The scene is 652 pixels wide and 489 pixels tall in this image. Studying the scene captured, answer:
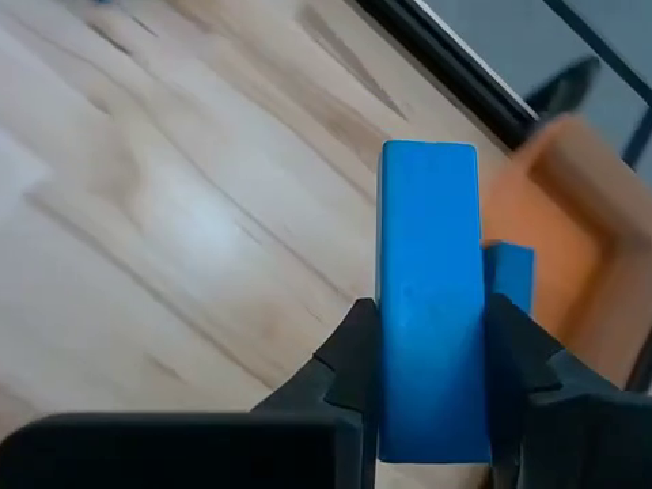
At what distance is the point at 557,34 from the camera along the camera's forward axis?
1.432 meters

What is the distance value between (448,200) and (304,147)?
7.89 inches

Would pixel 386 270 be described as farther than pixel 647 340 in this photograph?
No

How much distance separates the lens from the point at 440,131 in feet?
1.057

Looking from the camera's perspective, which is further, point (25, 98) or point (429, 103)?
point (429, 103)

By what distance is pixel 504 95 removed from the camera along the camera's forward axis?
1.053 feet

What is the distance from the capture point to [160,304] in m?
0.255

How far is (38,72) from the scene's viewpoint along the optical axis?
0.264m

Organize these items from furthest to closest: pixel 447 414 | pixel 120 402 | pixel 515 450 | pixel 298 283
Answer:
pixel 298 283
pixel 120 402
pixel 447 414
pixel 515 450

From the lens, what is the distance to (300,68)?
0.998ft

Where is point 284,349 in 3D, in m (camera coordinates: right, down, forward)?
(-0.024, 0.063, 0.265)

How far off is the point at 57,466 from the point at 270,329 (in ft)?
0.758

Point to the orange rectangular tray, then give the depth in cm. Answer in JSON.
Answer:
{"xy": [575, 232], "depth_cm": 33.4}

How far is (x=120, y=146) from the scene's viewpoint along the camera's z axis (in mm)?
267

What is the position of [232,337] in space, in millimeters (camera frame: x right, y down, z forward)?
(-53, 54, 260)

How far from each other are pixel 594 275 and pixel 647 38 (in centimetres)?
174.1

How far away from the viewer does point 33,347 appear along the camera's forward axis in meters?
0.237

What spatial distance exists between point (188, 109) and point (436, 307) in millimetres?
236

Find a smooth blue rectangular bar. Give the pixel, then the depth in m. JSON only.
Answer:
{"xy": [431, 299], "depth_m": 0.095}
